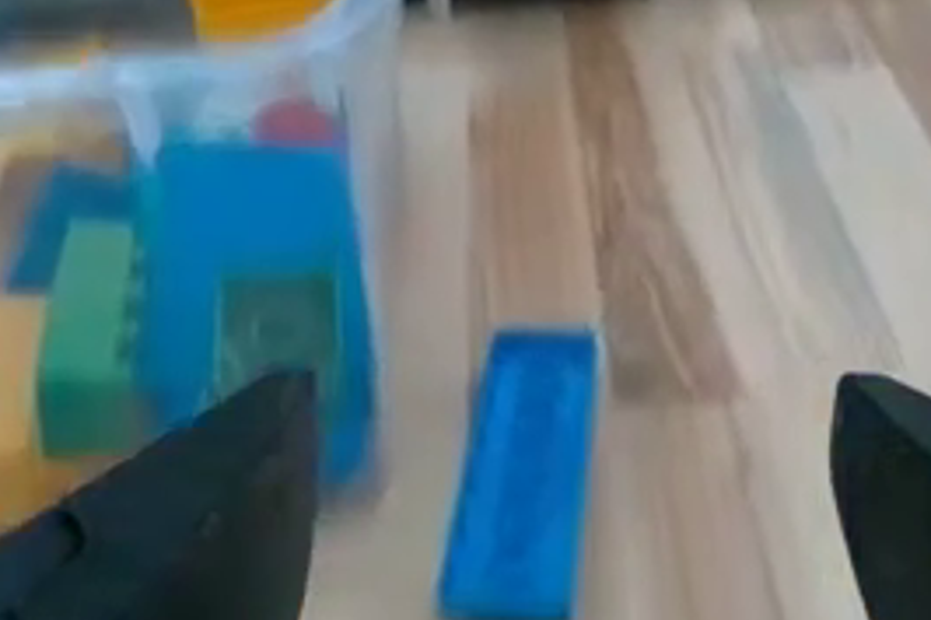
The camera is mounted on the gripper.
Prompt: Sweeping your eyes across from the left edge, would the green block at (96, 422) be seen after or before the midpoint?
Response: Before.

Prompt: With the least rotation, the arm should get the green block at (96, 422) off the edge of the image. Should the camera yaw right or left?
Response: Right.

